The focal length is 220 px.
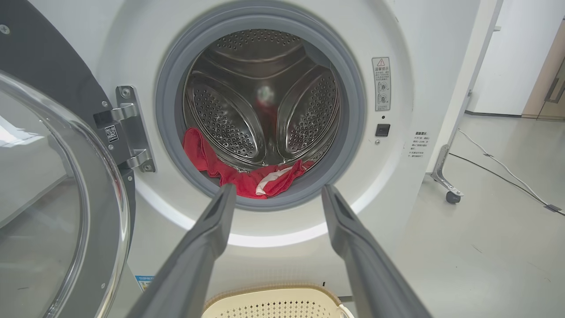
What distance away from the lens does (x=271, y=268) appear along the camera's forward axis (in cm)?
46.4

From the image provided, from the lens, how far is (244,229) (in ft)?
1.380

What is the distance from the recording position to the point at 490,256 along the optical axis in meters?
0.704

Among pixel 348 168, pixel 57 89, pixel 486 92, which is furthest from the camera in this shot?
pixel 486 92

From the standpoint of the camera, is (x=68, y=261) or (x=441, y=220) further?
(x=441, y=220)

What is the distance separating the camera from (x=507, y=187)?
3.707ft

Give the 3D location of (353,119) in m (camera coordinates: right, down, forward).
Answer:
(0.106, -0.074, 0.331)

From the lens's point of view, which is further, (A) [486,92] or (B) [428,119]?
(A) [486,92]

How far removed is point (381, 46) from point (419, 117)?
12.1 cm

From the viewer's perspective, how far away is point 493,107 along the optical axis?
2.428 meters

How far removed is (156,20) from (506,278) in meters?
1.071

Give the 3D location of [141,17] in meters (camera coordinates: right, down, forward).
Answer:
(-0.175, -0.184, 0.253)

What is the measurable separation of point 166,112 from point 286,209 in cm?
26.2

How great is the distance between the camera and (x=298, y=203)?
40.7 cm

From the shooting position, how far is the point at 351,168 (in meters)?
0.374

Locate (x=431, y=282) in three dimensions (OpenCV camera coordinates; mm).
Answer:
(421, 328, 601)

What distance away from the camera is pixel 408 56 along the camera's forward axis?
287 mm

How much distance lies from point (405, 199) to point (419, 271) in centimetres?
38.6

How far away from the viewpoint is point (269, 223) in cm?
42.3

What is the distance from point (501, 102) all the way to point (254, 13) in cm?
336.4

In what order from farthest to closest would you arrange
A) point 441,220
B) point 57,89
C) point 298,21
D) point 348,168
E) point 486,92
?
point 486,92
point 441,220
point 348,168
point 298,21
point 57,89

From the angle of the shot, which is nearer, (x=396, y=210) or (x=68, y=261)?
(x=68, y=261)

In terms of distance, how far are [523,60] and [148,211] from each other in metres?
3.483
